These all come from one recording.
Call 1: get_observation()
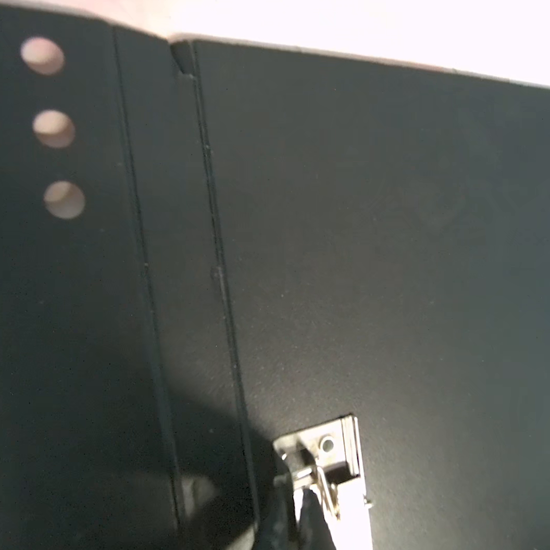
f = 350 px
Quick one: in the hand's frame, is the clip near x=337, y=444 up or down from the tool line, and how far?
Up 2 mm
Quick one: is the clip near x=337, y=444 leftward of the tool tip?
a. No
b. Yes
a
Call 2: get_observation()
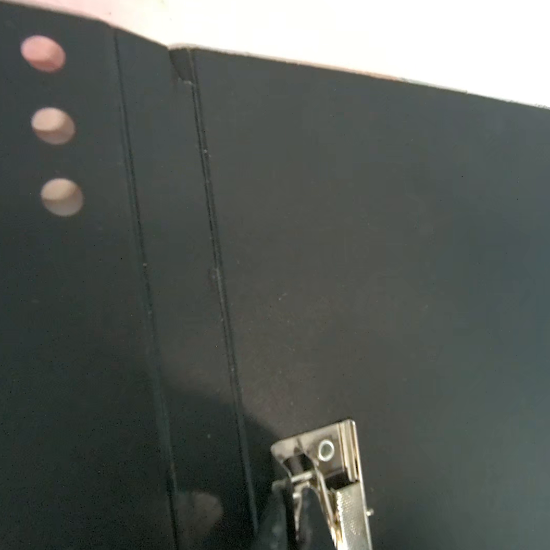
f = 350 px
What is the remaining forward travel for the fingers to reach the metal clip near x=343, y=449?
17 mm
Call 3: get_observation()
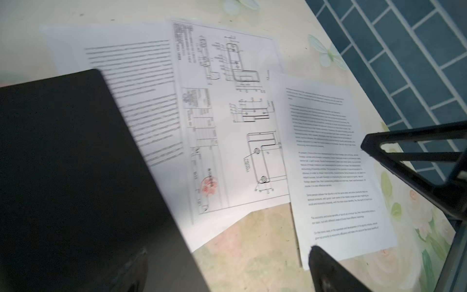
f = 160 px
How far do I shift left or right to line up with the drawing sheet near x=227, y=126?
Right 3 mm
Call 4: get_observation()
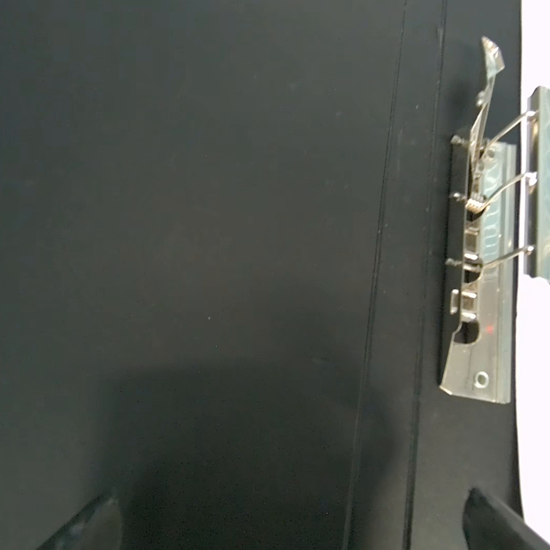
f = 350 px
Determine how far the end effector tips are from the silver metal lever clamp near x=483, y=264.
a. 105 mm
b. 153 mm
a
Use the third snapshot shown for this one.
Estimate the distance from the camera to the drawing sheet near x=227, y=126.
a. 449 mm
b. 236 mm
b
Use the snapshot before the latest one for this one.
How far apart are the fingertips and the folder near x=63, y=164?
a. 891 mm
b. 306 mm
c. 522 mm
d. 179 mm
d
